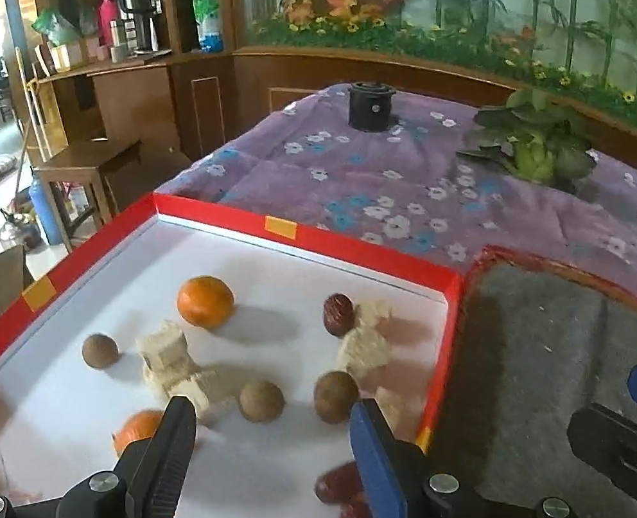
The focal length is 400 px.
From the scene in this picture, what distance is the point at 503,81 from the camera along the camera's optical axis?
113.6 cm

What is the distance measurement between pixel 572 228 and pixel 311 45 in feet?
3.97

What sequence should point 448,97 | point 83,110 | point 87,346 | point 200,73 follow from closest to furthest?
point 87,346 < point 448,97 < point 200,73 < point 83,110

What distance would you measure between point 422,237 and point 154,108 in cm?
140.2

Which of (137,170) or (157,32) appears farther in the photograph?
(157,32)

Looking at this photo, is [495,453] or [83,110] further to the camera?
[83,110]

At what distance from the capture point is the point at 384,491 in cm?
7.8

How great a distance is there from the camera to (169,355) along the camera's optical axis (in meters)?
0.18

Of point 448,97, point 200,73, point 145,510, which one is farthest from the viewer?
point 200,73

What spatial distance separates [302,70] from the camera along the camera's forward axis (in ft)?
4.30

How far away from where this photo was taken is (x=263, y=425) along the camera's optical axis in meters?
0.18

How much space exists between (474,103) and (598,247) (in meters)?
1.02

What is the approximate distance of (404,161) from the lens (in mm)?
457

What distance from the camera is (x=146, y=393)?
19.3 centimetres

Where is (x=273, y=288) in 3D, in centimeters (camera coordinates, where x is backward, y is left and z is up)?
(-26.8, 3.1, -2.0)

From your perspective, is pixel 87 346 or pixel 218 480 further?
pixel 87 346

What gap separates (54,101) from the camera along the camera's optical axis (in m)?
1.56

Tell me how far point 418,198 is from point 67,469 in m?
0.37

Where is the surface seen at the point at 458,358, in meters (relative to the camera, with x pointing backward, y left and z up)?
(-0.224, -0.086, -0.057)

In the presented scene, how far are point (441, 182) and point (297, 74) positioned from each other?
109.6 centimetres

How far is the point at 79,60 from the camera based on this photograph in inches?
56.90

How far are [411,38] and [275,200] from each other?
116.4 cm

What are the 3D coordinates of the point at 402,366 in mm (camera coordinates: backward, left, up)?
(-220, -49, -61)
